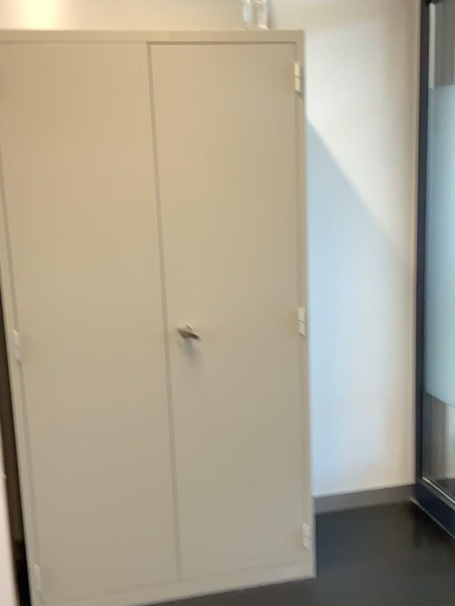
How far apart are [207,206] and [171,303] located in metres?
0.33

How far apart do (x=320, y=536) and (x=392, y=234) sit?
1269 millimetres

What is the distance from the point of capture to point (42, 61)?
8.52ft

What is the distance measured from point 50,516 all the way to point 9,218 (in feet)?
3.22

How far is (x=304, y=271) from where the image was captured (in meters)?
3.40

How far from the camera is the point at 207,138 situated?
275 centimetres

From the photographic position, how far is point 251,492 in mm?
2993

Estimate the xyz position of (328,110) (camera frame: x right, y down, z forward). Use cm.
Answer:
(39, -75, 338)

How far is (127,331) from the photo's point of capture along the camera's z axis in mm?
2797

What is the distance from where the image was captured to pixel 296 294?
2.90 metres

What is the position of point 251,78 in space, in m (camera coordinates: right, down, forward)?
(0.08, -0.71, 2.76)

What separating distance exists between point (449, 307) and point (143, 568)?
164 centimetres

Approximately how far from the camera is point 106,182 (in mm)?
2702

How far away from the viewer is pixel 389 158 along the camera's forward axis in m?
3.46

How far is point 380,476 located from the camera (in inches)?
146

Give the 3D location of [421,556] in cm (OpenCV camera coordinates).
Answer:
(74, 98, 325)
